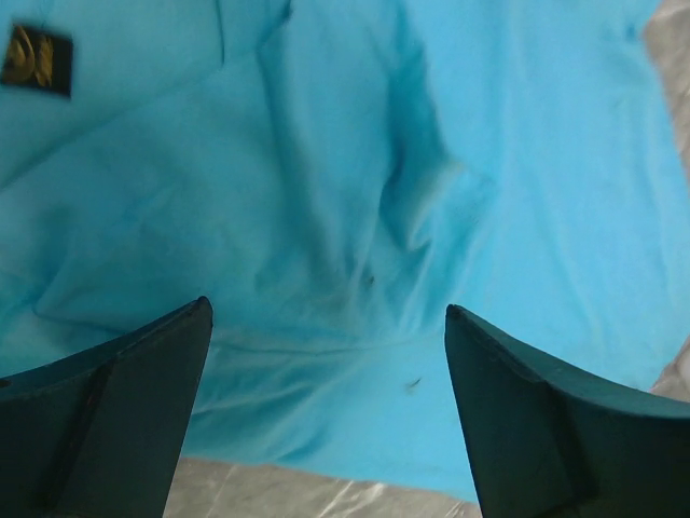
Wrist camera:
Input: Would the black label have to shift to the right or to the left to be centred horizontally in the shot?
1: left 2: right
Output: 2
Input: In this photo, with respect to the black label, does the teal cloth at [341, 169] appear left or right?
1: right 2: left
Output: 1
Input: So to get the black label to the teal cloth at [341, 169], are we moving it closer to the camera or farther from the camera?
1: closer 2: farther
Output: 2
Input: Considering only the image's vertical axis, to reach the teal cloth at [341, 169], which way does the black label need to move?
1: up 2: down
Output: 2
